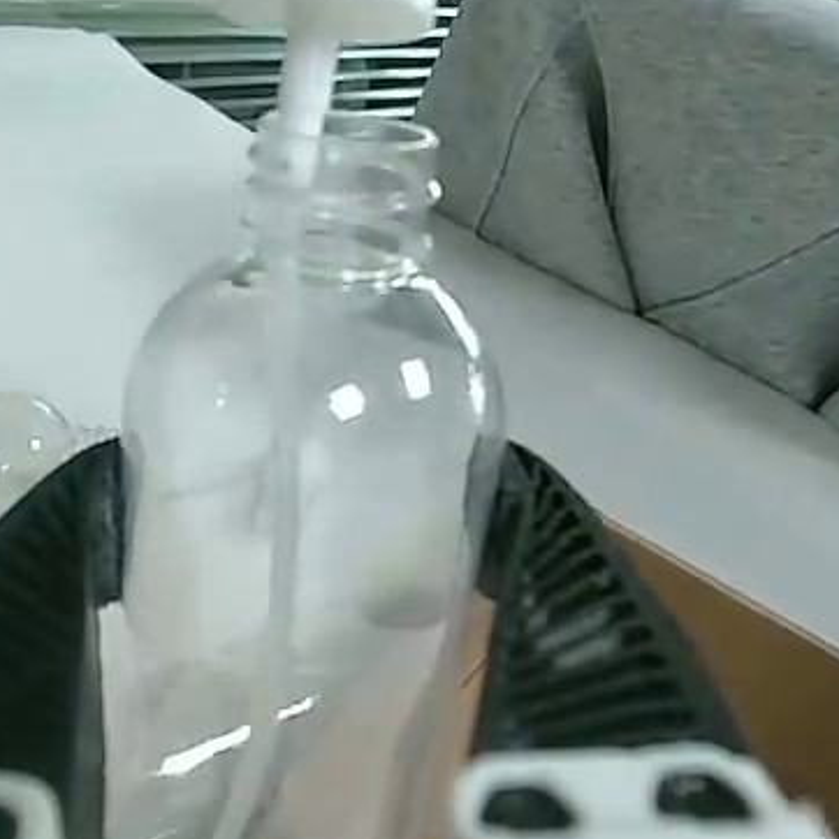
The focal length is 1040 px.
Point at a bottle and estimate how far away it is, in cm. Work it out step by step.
Pixel: (314, 434)
Opposite edges: (127, 488), (488, 505)
Apparent span = sqrt((488 - 127)^2 + (505 - 488)^2) = 361 px
Actual span: about 4.2 cm
Distance = focal length * actual span / apparent span = 1040 * 4.2 / 361 = 12.1 cm
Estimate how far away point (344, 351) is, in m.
0.109
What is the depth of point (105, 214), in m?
0.489
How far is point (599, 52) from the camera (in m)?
0.413
